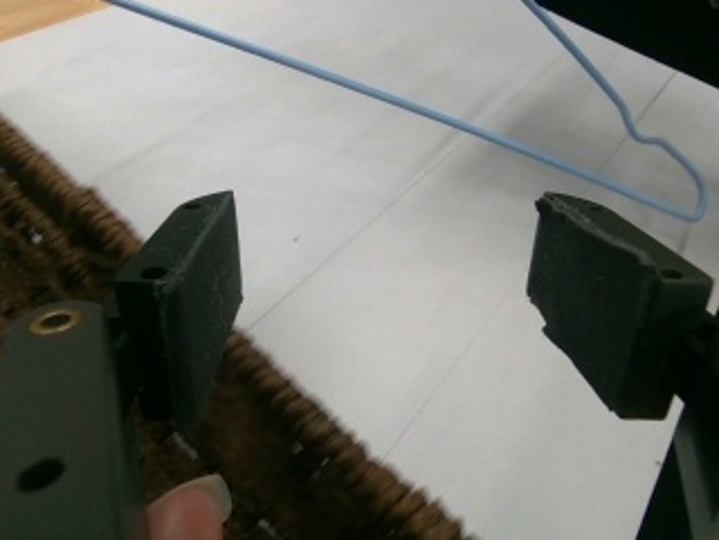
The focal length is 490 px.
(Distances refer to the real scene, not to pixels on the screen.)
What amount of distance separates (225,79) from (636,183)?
0.32 metres

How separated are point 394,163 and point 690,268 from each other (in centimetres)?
27.4

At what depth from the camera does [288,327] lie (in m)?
0.25

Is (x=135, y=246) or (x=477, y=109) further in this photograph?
(x=477, y=109)

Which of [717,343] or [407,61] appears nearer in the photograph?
[717,343]

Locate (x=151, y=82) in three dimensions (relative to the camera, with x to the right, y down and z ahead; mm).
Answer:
(-150, -136, 350)

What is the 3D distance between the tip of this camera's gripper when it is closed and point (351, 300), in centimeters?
16.4

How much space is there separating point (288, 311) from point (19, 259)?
0.14 m

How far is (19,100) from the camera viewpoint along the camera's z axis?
1.042ft

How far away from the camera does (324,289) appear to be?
27.2 centimetres

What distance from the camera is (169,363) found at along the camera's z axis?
0.251 ft

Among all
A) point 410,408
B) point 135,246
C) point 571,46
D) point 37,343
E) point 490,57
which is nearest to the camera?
point 37,343

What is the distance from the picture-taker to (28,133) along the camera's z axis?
0.992 ft

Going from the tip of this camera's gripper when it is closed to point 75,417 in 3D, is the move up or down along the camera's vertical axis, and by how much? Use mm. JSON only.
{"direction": "down", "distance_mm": 21}

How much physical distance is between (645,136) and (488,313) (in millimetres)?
254

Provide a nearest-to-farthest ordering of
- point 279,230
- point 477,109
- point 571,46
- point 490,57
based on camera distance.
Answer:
point 279,230, point 477,109, point 490,57, point 571,46

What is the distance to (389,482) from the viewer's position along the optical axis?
103 mm

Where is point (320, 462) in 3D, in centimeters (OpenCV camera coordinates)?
(-0.9, 4.5, 11.4)

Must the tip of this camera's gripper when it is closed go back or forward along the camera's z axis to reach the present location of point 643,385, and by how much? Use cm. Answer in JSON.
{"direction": "back", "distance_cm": 2.4}

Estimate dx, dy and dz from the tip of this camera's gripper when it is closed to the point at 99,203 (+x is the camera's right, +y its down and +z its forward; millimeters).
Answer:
(-80, -15, 34)

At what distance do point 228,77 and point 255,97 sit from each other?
1.20 inches

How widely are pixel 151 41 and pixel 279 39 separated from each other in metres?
0.10

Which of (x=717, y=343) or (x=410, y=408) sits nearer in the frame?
(x=717, y=343)

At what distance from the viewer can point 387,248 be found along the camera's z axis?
29.6cm

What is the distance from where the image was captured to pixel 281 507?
15.9 centimetres

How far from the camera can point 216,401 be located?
14.5cm

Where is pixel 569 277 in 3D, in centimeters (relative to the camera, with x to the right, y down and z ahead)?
(4.3, 0.2, 10.1)
